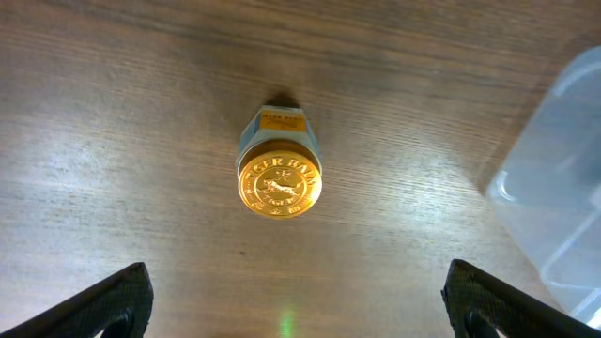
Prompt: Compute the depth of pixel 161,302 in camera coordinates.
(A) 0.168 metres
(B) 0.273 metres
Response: B

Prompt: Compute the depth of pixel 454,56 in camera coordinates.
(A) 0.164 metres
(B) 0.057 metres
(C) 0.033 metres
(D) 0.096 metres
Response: A

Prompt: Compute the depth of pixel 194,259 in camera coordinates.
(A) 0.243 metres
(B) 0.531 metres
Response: A

